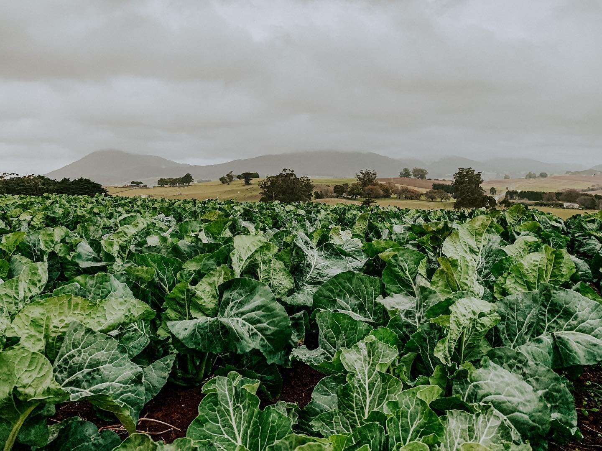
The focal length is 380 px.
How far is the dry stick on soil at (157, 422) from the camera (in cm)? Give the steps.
Opposite edges: (139, 420), (179, 428)
Real size ~ 25.4 cm
Apparent size = sqrt((179 - 139)**2 + (428 - 420)**2) = 41 px
Depth = focal length * real size / apparent size = 380 * 25.4 / 41 = 235.4 cm
